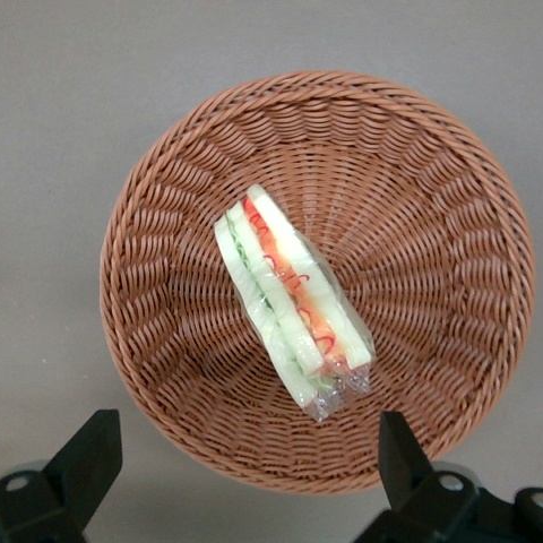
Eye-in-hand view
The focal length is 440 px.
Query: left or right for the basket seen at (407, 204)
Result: Right.
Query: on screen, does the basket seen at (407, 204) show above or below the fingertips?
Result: Above.
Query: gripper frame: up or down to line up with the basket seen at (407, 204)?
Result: Up.
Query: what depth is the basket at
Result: 32.2 centimeters.
